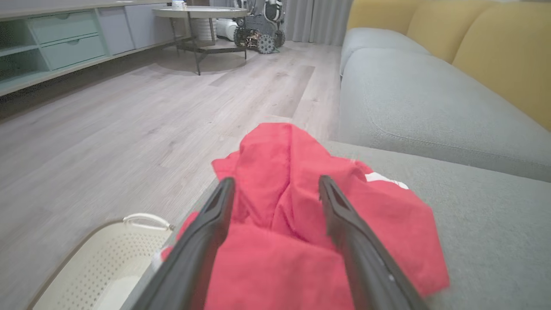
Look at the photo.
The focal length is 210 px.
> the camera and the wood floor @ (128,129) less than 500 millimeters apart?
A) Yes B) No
B
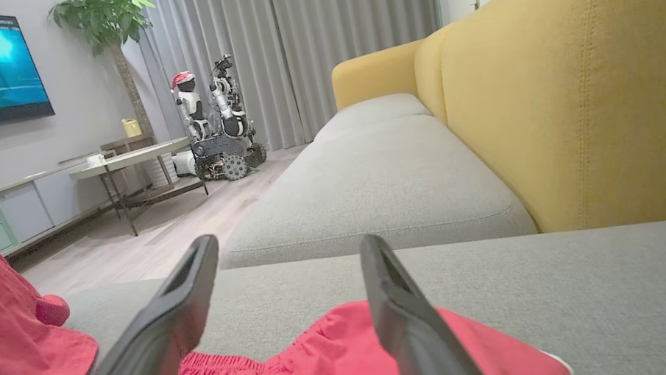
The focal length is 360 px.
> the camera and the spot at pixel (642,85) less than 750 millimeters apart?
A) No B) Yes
B
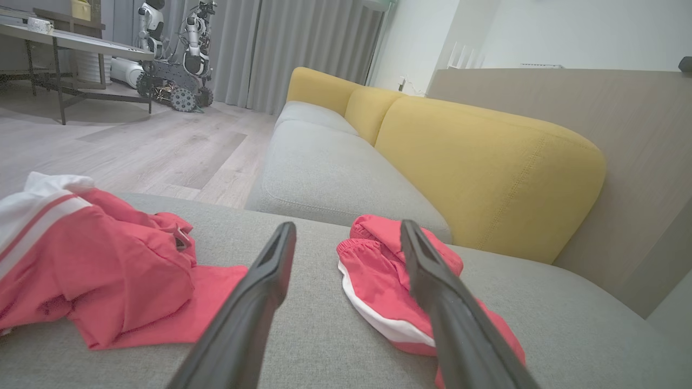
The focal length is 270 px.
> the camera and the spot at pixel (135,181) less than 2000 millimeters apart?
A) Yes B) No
A
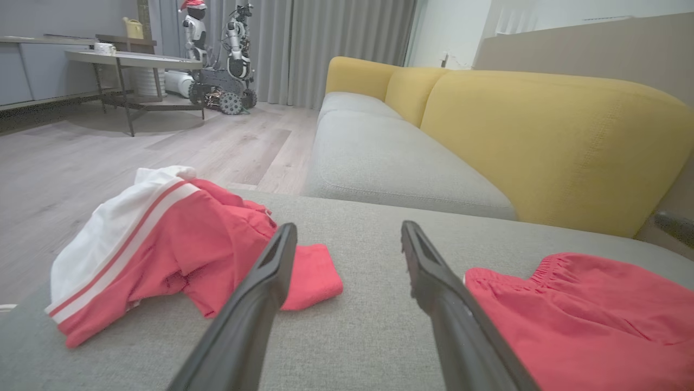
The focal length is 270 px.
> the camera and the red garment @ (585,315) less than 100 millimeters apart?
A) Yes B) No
B
